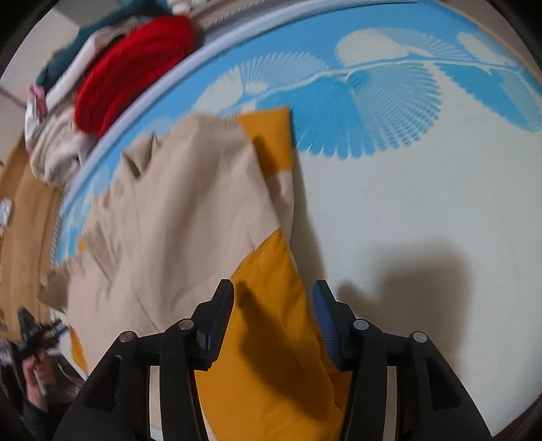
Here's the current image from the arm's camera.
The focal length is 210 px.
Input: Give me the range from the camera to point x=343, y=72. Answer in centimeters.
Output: About 22.7 centimeters.
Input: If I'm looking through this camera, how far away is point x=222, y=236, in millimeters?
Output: About 171 millimeters.
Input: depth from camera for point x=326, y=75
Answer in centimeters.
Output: Around 23.7 centimeters.
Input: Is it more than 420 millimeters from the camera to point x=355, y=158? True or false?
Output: False
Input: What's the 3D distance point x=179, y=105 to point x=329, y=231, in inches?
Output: About 17.3 inches.
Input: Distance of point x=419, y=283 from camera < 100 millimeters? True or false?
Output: False
